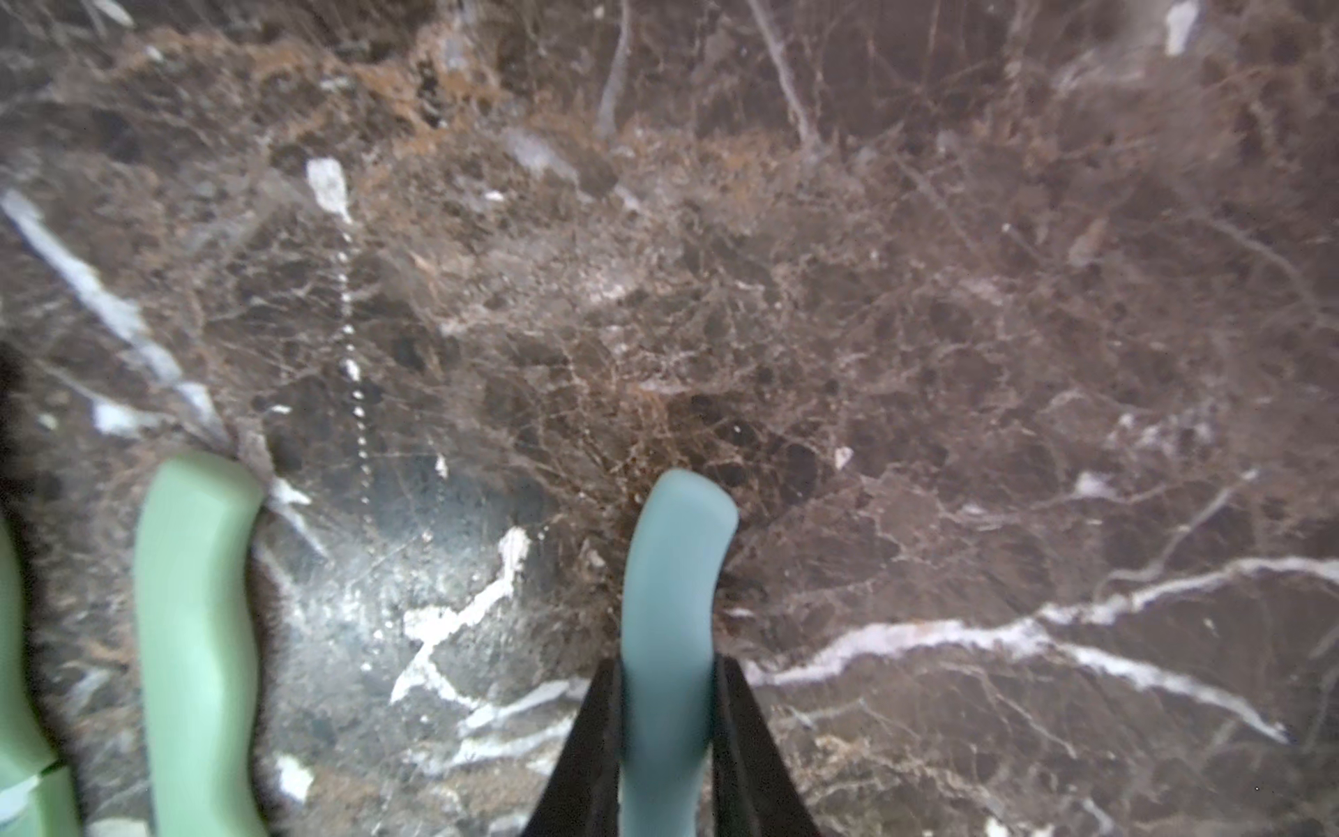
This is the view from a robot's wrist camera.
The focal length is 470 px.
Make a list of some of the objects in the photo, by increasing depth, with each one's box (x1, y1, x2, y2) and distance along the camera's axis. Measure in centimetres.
- green knife handle: [620, 470, 738, 837]; 9.2 cm
- green knife handle: [134, 453, 266, 837]; 9.5 cm

